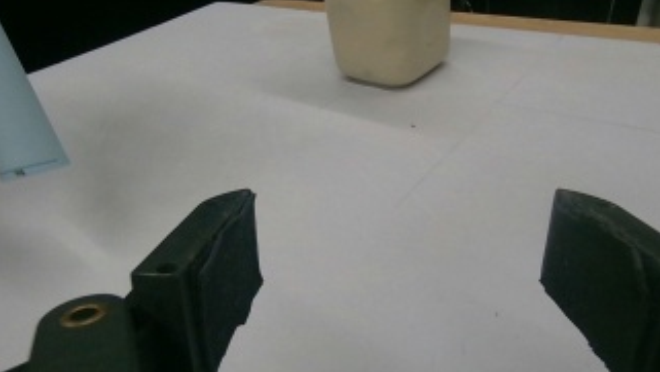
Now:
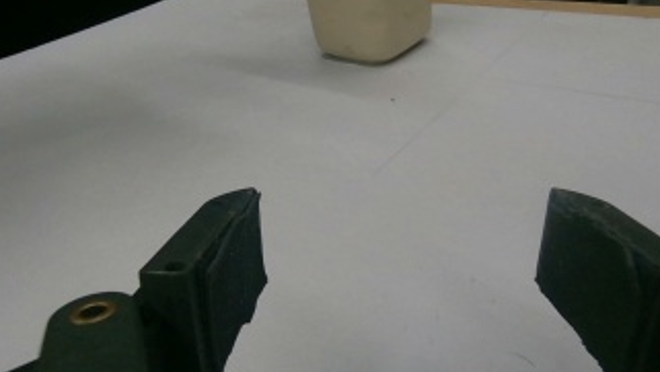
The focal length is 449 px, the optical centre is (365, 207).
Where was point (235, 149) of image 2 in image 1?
[261, 172]
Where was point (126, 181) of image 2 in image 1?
[157, 204]
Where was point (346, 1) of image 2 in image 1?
[368, 27]
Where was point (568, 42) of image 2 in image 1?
[584, 68]
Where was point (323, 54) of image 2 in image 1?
[344, 76]
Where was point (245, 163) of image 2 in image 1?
[272, 187]
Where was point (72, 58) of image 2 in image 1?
[98, 74]
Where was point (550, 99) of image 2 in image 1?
[567, 128]
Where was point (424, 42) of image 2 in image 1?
[443, 65]
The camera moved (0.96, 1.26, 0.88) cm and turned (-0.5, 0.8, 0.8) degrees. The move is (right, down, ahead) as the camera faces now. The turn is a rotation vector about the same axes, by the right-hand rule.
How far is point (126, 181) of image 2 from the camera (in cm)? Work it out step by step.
Same point in image 1: (157, 204)
Lens distortion: small
Corrected for the turn = (157, 204) rotated by (0.5, -0.8, -0.8) degrees = (149, 203)
Parallax in x = 149 - 126 = 23 px
Pixels from centre = 149 - 365 = -216 px
Depth = (focal length · move right - pixels from centre · move ahead) / parallax = (449 · 0.96 - (-216) · 0.88) / 23 = (431.04 - (-190.08)) / 23 = 621.12 / 23 = 27.0 cm
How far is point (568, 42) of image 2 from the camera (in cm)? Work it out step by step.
Same point in image 1: (584, 68)
Lens distortion: small
Corrected for the turn = (584, 68) rotated by (0.5, -0.8, -0.8) degrees = (575, 62)
Parallax in y = 62 - 42 = 20 px
Pixels from centre = 62 - 207 = -145 px
Depth = (focal length · move down - pixels from centre · move ahead) / parallax = (449 · 1.26 - (-145) · 0.88) / 20 = (565.74 - (-127.6)) / 20 = 693.34 / 20 = 34.7 cm
